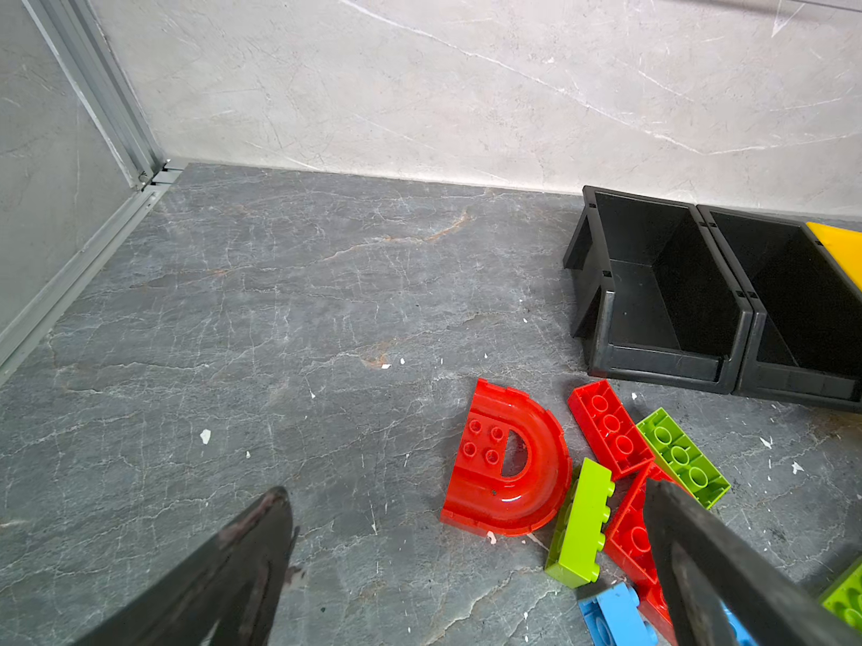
Query: A vertical line starts at the photo's centre and slides sideways. To cross the black bin at pixel (662, 319) before reaching a side edge, which way should it slide, right or left?
A. left
B. right
Result: B
Query: In photo terms, if a rope tied to the studded lime brick at pixel (579, 539) is pulled rightwards, does the studded lime brick at pixel (579, 539) move away from the centre or toward the centre?
A. away from the centre
B. toward the centre
Result: A
Query: Suppose a robot drags the black bin at pixel (662, 319) a little to the right. Relative to the image, is that toward the centre or away from the centre?
A. toward the centre
B. away from the centre
Result: B
